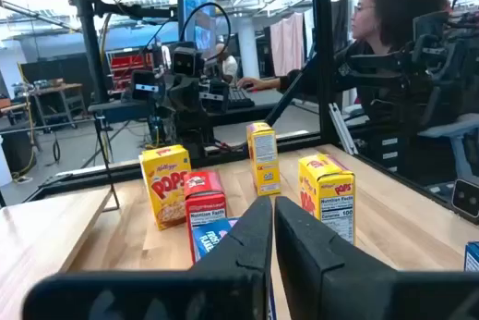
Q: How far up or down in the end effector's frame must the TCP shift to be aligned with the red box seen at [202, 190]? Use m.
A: 0.09 down
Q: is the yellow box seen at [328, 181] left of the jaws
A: nope
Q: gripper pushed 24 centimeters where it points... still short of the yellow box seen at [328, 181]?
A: nope
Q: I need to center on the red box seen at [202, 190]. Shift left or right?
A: left
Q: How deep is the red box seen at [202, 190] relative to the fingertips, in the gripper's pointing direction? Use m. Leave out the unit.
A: 0.20
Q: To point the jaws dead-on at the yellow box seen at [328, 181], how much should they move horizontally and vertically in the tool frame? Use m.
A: 0.07 to the right, 0.07 down
